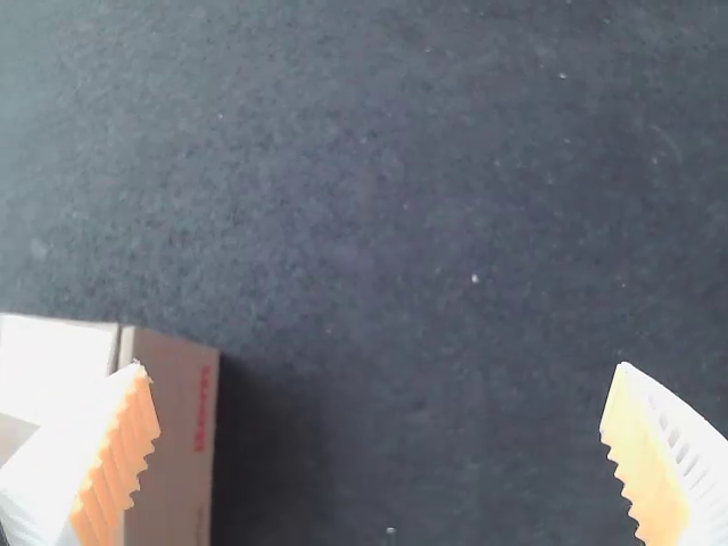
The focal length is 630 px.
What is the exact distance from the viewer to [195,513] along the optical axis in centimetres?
27.9

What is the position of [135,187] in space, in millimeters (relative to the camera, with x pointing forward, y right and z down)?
(350, -143, -60)

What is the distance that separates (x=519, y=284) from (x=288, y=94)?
0.554 feet

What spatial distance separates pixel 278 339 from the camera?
0.31m

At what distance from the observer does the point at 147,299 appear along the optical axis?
1.089 ft

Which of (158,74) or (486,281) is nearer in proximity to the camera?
(486,281)

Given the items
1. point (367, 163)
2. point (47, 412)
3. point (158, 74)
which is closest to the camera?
point (47, 412)

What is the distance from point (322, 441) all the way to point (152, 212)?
16.4 centimetres

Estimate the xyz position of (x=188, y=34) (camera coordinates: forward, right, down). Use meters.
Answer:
(0.372, -0.123, -0.169)

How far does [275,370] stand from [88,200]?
169mm

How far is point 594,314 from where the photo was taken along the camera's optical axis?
287 mm

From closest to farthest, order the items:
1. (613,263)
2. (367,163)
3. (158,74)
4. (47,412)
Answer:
(47,412) < (613,263) < (367,163) < (158,74)

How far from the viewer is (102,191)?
1.165ft

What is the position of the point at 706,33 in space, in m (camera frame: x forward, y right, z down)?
(0.310, 0.212, -0.161)

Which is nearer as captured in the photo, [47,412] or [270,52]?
[47,412]

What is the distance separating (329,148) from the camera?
33.2 centimetres

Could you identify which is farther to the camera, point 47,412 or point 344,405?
point 344,405

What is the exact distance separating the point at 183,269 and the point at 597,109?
24.4cm

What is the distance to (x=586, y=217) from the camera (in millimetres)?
298

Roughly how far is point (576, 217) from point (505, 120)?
6.5 centimetres

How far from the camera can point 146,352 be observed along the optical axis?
24.8cm

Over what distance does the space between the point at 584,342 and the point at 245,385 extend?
0.555 ft

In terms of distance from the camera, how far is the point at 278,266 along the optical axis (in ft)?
1.05
